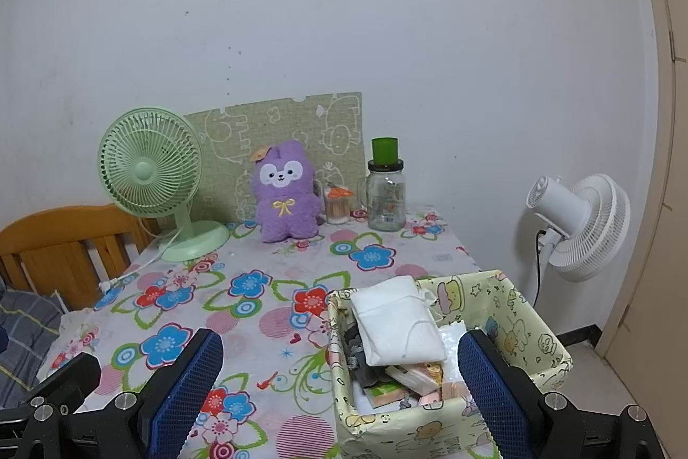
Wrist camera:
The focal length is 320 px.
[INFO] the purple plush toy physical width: 12.2 centimeters
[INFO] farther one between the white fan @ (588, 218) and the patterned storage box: the white fan
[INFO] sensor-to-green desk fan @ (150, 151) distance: 48.7 centimeters
